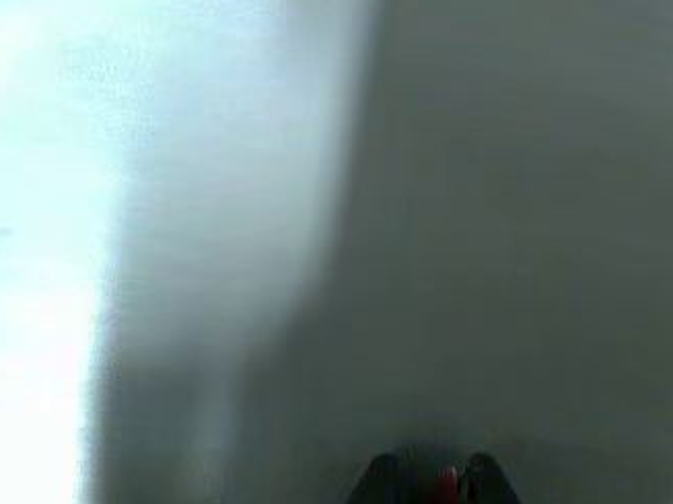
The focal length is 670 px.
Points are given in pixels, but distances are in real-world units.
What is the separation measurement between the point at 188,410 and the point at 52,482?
0.019 meters

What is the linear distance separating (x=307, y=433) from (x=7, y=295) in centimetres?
4.2

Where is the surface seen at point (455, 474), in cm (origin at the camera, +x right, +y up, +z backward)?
(1.7, -3.1, -9.3)

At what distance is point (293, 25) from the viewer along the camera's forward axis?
9.1cm

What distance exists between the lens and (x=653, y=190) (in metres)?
0.097

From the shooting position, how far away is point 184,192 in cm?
9.1

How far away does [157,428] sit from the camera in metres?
0.092

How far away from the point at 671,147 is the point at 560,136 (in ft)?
0.064

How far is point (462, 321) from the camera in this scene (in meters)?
0.096

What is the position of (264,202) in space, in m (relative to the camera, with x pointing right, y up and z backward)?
(-0.009, 0.007, -0.092)

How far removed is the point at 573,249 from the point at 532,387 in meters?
0.022

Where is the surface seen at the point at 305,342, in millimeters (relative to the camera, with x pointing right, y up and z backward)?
(-4, -13, -94)

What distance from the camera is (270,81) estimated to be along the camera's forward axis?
0.298 feet

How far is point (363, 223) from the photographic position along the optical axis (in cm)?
9.3

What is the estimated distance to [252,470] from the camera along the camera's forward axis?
9.4cm

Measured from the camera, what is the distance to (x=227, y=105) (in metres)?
0.090

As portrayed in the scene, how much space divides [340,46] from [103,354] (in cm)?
5.1

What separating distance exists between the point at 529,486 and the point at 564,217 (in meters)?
0.041
